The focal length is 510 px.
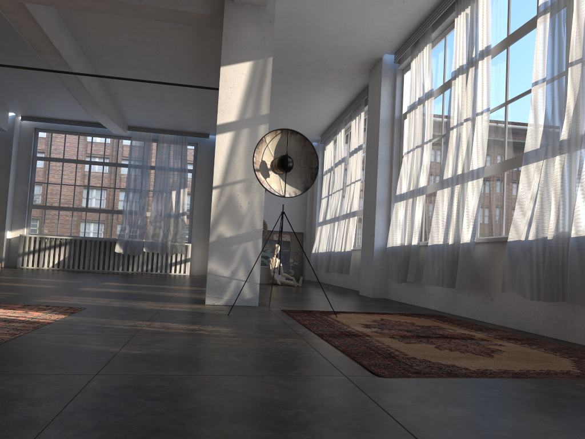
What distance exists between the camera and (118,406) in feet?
5.68

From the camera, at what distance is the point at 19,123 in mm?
13456

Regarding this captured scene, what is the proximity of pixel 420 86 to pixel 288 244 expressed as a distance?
322 inches

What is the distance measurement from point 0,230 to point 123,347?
12.4 m

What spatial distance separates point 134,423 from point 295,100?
391 inches

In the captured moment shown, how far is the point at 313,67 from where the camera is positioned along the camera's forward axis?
29.5ft

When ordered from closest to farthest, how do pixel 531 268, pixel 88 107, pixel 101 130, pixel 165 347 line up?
pixel 165 347 → pixel 531 268 → pixel 88 107 → pixel 101 130

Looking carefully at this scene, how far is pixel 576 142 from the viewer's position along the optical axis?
3.98 meters

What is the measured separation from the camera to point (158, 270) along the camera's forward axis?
13.7m

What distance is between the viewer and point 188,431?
1520mm

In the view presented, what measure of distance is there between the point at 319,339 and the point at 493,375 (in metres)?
1.25

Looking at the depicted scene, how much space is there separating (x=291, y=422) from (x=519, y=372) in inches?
59.5

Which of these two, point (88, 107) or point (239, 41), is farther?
point (88, 107)

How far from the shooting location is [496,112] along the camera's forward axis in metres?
5.49

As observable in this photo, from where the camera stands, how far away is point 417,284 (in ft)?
22.9

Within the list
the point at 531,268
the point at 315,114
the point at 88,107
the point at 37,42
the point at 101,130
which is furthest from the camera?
the point at 101,130

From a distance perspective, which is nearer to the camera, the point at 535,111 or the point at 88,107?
the point at 535,111

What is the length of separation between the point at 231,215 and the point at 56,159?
10.1 metres

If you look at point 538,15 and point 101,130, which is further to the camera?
point 101,130

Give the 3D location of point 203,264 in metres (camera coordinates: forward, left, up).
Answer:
(14.30, 3.12, -0.96)

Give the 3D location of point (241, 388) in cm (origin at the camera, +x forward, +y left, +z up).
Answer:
(205, 29, -64)

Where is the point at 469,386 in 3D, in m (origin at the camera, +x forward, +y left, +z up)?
(2.30, -0.71, -0.71)

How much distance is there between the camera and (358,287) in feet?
33.2
